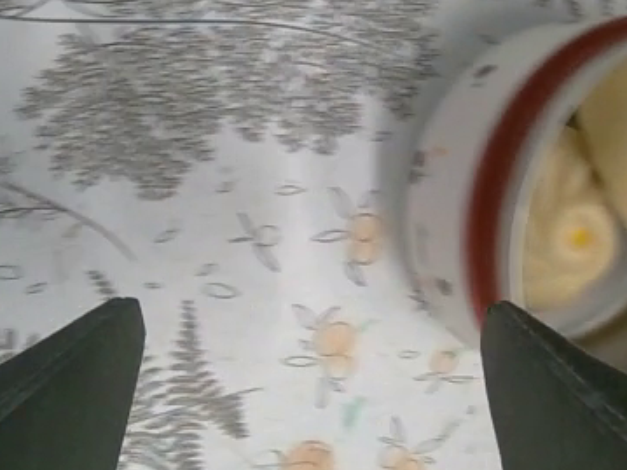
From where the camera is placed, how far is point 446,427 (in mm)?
262

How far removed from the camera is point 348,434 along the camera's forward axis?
24.9cm

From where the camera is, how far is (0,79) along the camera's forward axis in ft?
0.62

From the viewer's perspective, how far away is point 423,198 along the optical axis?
217 millimetres

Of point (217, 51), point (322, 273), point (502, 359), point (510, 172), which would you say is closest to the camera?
point (502, 359)

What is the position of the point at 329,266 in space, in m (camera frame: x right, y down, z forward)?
(0.005, 0.010, 0.232)

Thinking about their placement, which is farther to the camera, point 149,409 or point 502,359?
point 149,409

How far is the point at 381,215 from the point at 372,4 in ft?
0.21

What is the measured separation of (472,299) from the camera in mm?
203

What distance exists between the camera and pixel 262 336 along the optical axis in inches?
9.04

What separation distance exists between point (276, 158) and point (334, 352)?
66mm

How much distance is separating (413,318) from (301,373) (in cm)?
4.1

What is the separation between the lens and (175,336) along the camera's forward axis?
0.22 metres

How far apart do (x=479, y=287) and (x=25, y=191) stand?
12.2 centimetres

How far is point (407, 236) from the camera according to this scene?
231 mm

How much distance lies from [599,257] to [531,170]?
5.1 centimetres

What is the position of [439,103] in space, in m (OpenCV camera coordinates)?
(0.037, -0.039, 0.222)

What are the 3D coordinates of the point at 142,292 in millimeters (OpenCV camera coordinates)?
(-48, 16, 213)

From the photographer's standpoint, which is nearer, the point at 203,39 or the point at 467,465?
the point at 203,39

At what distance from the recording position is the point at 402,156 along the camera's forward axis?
0.23 m

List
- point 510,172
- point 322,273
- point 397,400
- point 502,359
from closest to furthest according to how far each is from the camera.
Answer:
point 502,359 → point 510,172 → point 322,273 → point 397,400

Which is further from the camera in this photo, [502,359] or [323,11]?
[323,11]

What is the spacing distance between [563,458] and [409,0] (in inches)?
6.20
